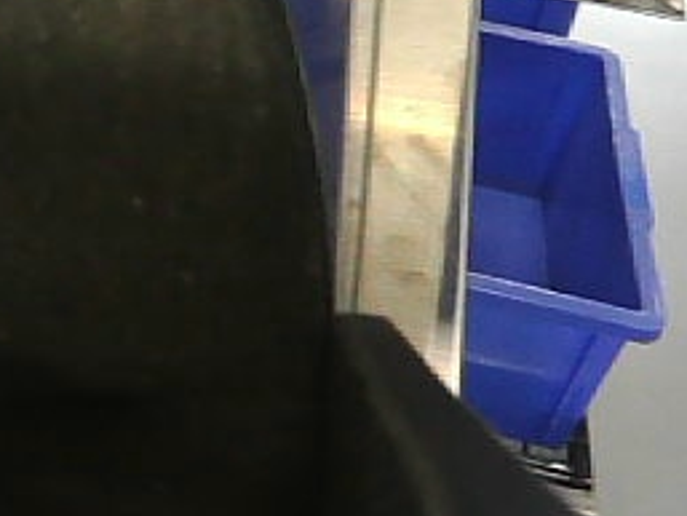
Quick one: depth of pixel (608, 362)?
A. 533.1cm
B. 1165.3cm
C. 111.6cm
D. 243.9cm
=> C
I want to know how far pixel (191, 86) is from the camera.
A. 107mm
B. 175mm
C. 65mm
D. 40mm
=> A
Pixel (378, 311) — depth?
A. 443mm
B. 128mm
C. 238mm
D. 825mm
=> A
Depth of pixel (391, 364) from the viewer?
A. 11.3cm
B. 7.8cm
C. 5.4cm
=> A
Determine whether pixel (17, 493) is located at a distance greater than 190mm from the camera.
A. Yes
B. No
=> B
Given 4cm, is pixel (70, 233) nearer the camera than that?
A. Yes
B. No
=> B
